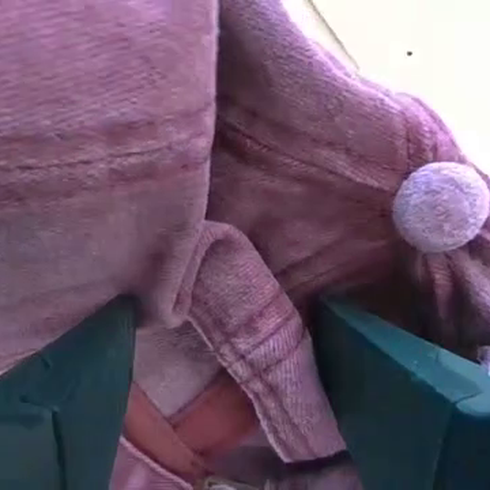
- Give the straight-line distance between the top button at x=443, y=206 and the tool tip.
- 5.2 cm away.
